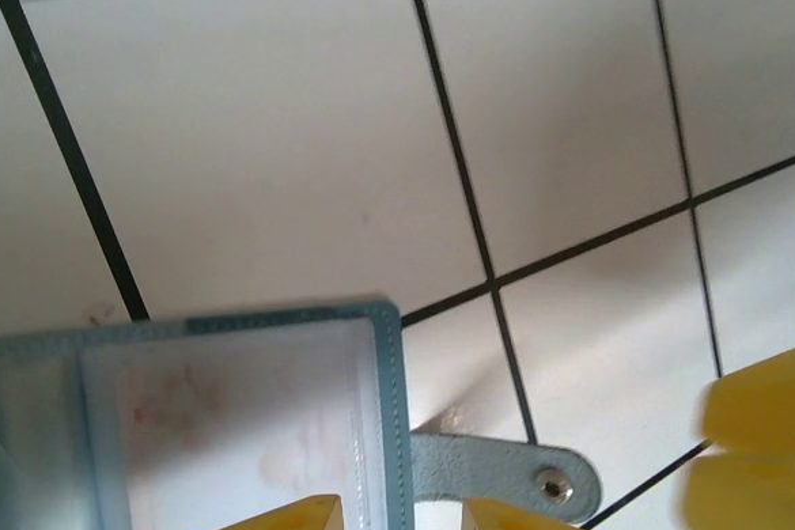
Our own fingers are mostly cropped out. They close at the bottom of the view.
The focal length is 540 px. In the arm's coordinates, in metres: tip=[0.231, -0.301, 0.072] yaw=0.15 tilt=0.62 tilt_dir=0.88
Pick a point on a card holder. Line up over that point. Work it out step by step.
Card holder: at (392, 407)
Spot straight below the gripper: (300, 441)
Gap right in the image ≈ 0.026 m
Gap up in the image ≈ 0.007 m
Image right, in the arm's axes = (cos(yaw), sin(yaw)) = (cos(0.15), sin(0.15)) = (0.989, 0.149)
Image up, in the arm's axes = (-sin(yaw), cos(yaw)) = (-0.149, 0.989)
Move = gap right * image right + gap up * image up = 0.026 * (0.989, 0.149) + 0.007 * (-0.149, 0.989) = (0.025, 0.011) m
New position = tip + move = (0.231, -0.301) + (0.025, 0.011) = (0.256, -0.290) m
Length of the move = sqrt(0.025^2 + 0.011^2) = 0.027 m
Already lined up (within 0.02 m)? 0.027 >= 0.02, so no
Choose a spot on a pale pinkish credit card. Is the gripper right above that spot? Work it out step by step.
Pale pinkish credit card: at (234, 446)
Spot straight below the gripper: (300, 441)
Gap right in the image ≈ -0.017 m
Gap up in the image ≈ 0.001 m
Image right, in the arm's axes = (cos(yaw), sin(yaw)) = (cos(0.15), sin(0.15)) = (0.989, 0.149)
Image up, in the arm's axes = (-sin(yaw), cos(yaw)) = (-0.149, 0.989)
Move = gap right * image right + gap up * image up = -0.017 * (0.989, 0.149) + 0.001 * (-0.149, 0.989) = (-0.017, -0.002) m
New position = tip + move = (0.231, -0.301) + (-0.017, -0.002) = (0.214, -0.303) m
Length of the move = sqrt((-0.017)^2 + (-0.002)^2) = 0.017 m
Lined up (within 0.02 m)? 0.017 < 0.02, so yes
